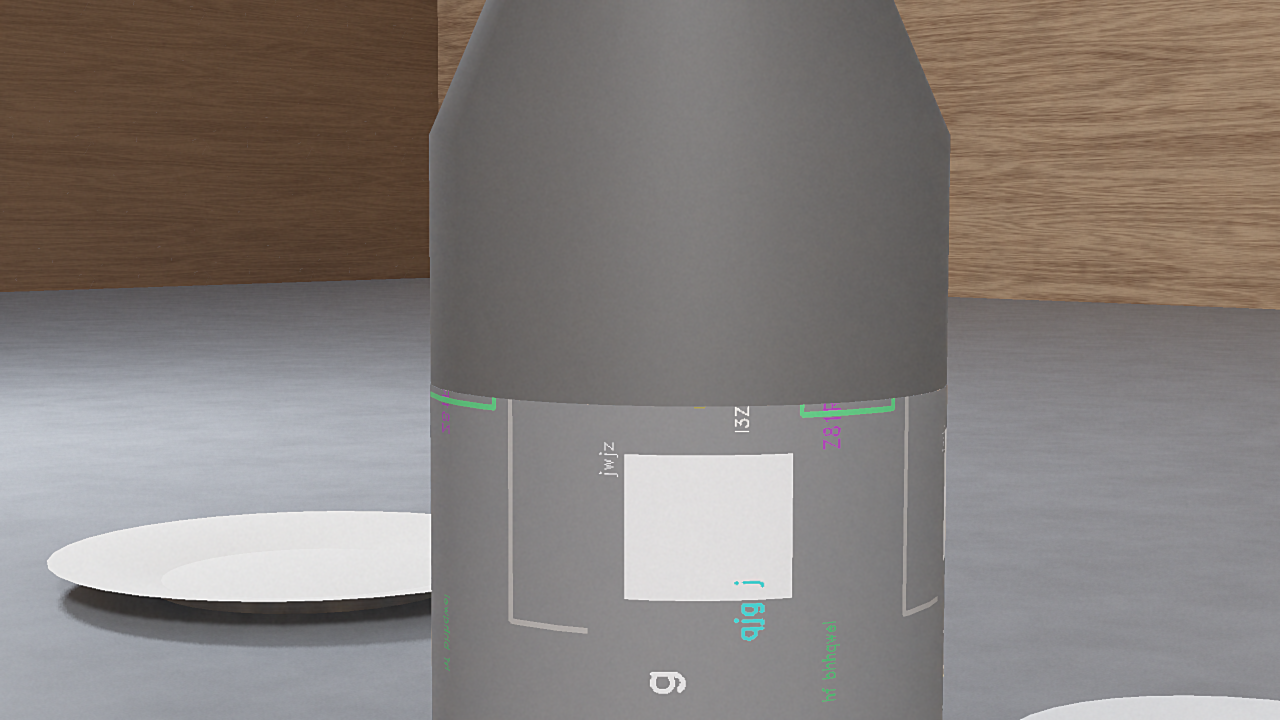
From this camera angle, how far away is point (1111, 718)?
2.026ft

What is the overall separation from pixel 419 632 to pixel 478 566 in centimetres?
54.5

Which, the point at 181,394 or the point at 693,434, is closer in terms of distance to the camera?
the point at 693,434

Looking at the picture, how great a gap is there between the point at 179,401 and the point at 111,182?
255.1 centimetres

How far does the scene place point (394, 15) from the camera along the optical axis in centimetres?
471.4

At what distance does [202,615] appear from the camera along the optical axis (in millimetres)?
829

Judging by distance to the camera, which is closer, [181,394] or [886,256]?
[886,256]

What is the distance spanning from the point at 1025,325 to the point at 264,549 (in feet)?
6.88

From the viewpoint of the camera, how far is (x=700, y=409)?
0.25 meters

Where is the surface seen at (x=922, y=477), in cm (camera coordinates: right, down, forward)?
(3.9, 1.6, 26.6)

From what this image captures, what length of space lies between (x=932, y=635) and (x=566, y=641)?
0.05 m

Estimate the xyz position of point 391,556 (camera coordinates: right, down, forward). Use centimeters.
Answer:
(-12.3, 9.7, 94.8)

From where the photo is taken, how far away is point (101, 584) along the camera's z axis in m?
0.82

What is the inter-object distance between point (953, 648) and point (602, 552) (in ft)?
1.78

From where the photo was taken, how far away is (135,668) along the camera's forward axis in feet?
2.41

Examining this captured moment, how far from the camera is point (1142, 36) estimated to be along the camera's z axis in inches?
139.34

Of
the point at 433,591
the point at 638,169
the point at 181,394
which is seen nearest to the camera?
the point at 638,169

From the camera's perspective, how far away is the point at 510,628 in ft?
0.85

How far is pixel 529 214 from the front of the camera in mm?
252

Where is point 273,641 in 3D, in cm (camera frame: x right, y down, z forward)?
(-14.9, 11.4, 78.0)

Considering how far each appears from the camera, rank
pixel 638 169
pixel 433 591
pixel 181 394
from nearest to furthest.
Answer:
pixel 638 169
pixel 433 591
pixel 181 394
